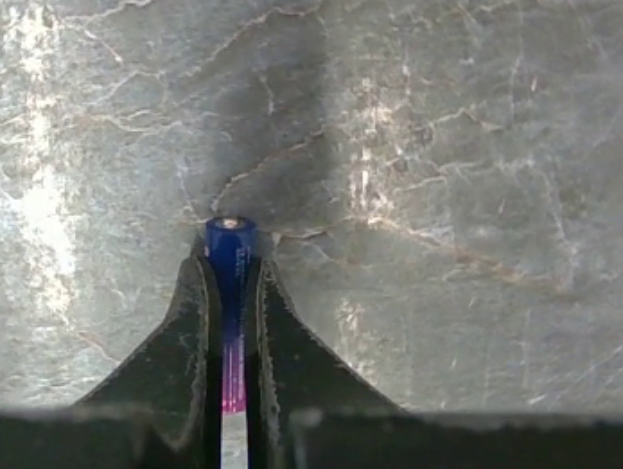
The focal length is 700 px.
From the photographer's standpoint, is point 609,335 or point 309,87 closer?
point 309,87

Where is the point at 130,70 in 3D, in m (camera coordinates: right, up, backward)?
(-0.036, 0.032, -0.135)

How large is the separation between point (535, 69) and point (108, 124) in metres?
0.086

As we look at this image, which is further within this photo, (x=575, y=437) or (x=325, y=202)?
(x=325, y=202)

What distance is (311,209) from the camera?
0.149 meters

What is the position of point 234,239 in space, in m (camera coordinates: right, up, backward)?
(-0.016, -0.001, -0.143)

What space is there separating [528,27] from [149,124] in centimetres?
7.7

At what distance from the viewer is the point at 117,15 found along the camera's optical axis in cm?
13.1

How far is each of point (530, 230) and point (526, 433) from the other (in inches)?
4.90

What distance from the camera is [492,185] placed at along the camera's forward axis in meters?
0.150

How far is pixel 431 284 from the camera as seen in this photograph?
0.157 metres

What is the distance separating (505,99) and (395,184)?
1.08 inches

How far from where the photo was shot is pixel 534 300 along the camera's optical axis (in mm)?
161

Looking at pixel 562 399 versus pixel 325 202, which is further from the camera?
pixel 562 399

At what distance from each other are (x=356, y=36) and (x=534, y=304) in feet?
0.234

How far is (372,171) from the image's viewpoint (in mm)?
147

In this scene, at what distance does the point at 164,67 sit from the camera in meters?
0.135

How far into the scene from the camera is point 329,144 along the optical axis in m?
0.144

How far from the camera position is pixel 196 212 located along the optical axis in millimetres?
147

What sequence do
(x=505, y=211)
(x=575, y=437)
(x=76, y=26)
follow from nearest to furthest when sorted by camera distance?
(x=575, y=437) → (x=76, y=26) → (x=505, y=211)

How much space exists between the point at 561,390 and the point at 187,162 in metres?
0.101

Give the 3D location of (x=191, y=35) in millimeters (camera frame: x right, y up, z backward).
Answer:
(-23, 39, -133)

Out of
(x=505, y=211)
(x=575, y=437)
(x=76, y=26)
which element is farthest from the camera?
(x=505, y=211)
